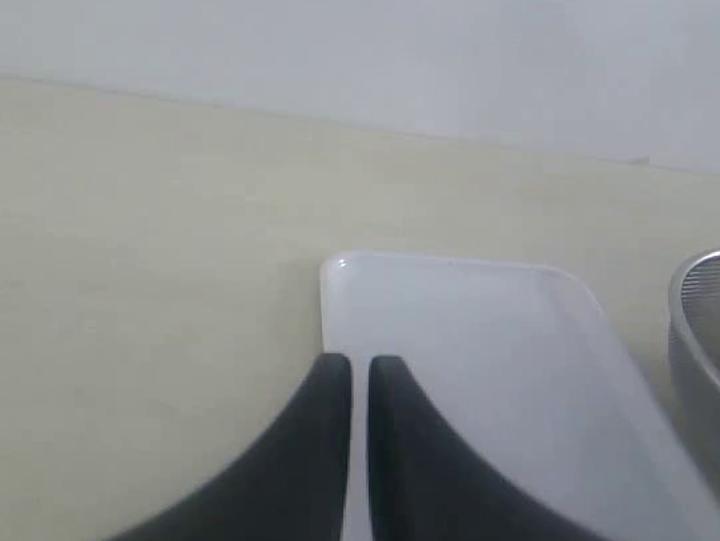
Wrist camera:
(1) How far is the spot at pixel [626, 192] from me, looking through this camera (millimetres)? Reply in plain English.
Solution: I'd estimate 635 mm.
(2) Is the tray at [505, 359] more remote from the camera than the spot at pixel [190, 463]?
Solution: yes
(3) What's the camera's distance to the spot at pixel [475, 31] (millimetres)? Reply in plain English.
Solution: Somewhere near 615 mm.
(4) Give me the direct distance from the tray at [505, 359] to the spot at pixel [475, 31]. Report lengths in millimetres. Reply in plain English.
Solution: My estimate is 352 mm.
